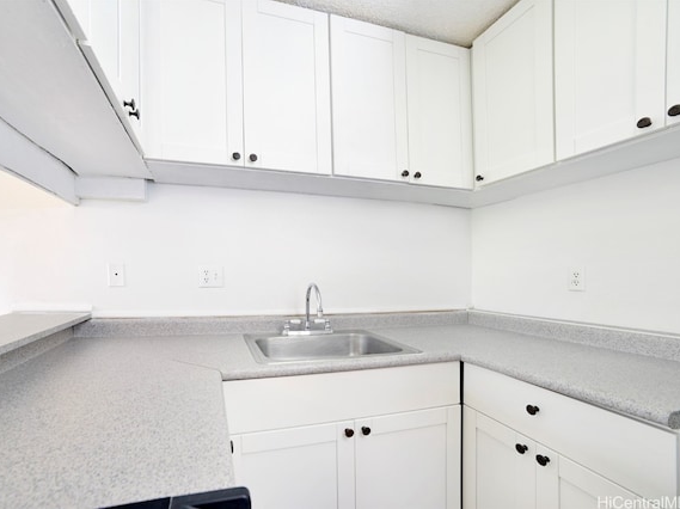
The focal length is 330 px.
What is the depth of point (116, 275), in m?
1.47
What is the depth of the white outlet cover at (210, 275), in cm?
157.3
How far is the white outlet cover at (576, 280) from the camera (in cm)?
140.7
